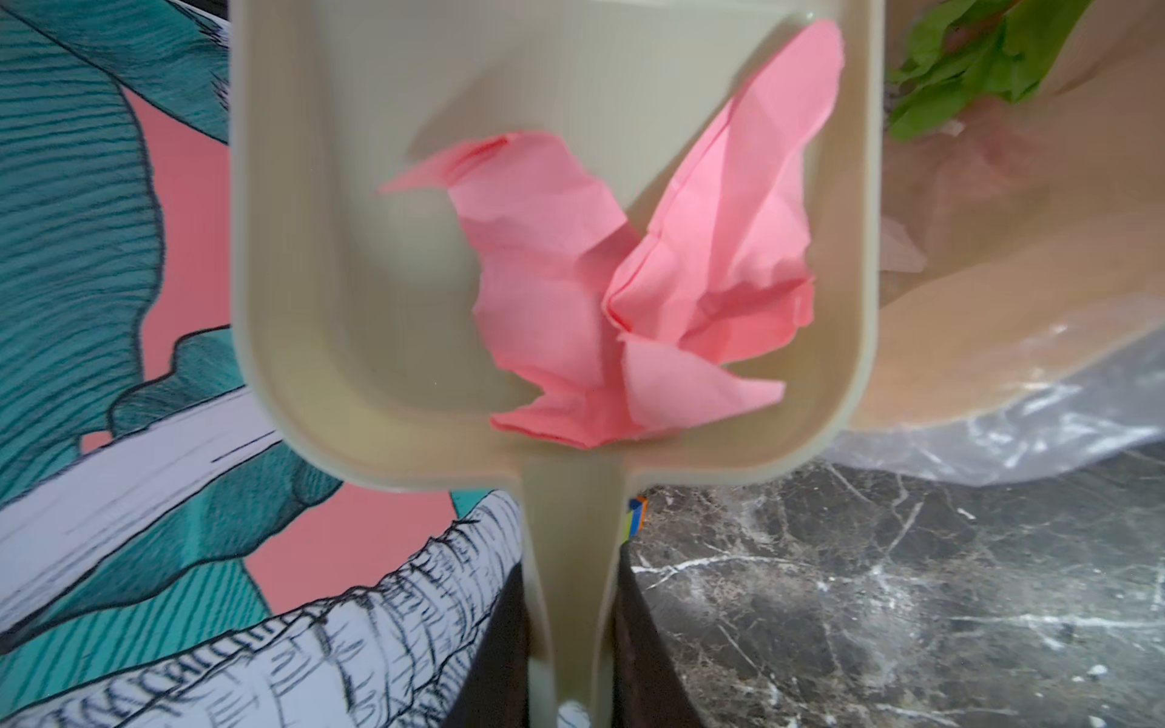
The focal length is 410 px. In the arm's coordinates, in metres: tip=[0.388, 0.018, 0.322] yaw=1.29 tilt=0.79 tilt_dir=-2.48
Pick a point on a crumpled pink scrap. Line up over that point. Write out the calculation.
Crumpled pink scrap: at (631, 270)
Where the gripper would land: (805, 407)
Error right in the image ≈ 0.010 m (as if seen from straight overhead; perspective puts the point's pixel left of the landing spot)
Error up in the image ≈ 0.069 m
Image right, in the arm's axes = (cos(yaw), sin(yaw)) = (cos(1.29), sin(1.29)) = (0.277, 0.961)
Image up, in the arm's axes = (-sin(yaw), cos(yaw)) = (-0.961, 0.277)
Move = error right * image right + error up * image up = 0.010 * (0.277, 0.961) + 0.069 * (-0.961, 0.277) = (-0.064, 0.029) m
New position = tip + move = (0.388, 0.018) + (-0.064, 0.029) = (0.324, 0.047) m
Distance to move = sqrt((-0.064)^2 + 0.029^2) = 0.070 m
Lined up before moving (within 0.02 m)? 0.070 >= 0.02, so no
